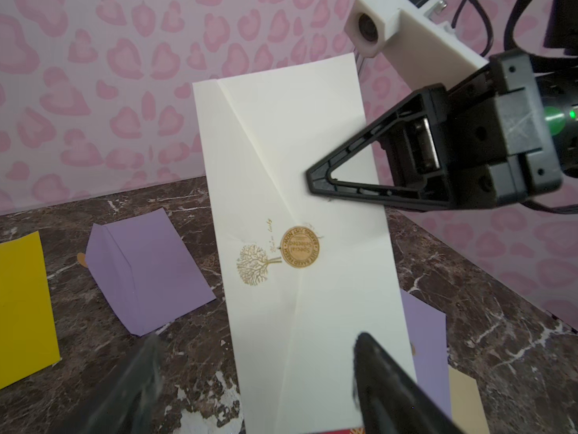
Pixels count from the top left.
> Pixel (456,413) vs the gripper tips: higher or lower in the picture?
lower
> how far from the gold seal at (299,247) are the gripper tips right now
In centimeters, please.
8
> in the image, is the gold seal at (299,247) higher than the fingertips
yes
